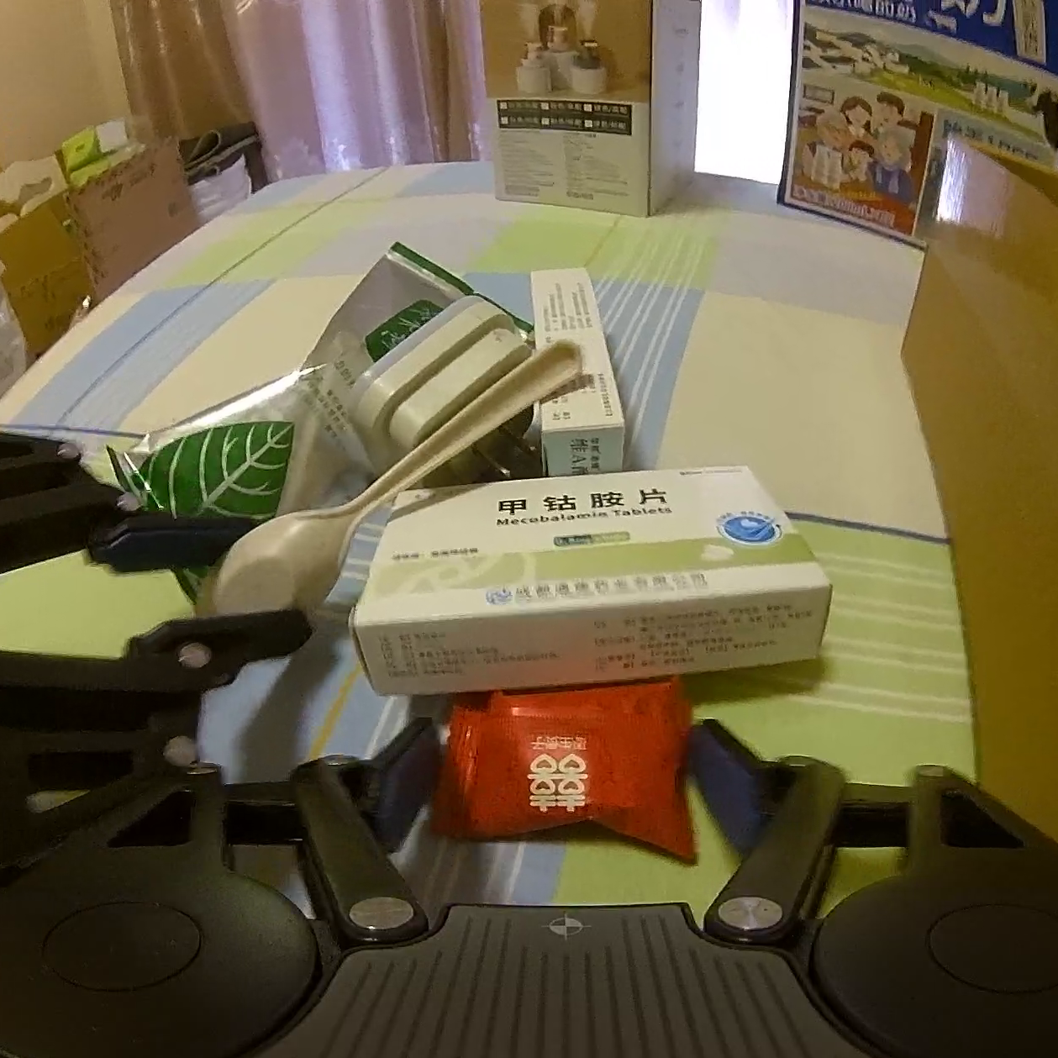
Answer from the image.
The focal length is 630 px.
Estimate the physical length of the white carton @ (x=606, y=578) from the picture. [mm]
117 mm
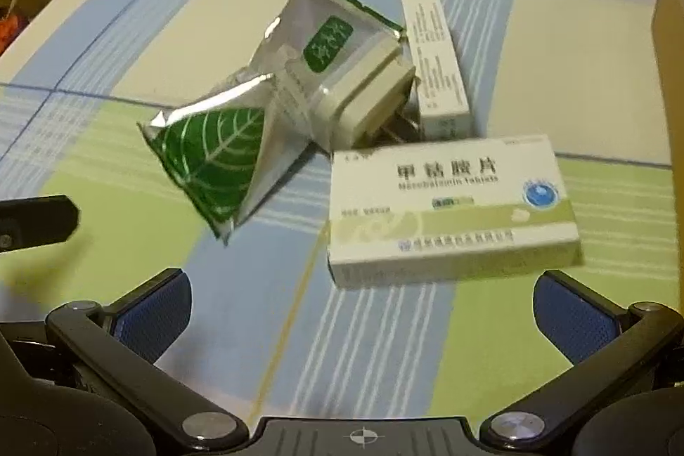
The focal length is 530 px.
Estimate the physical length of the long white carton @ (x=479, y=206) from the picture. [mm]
118 mm
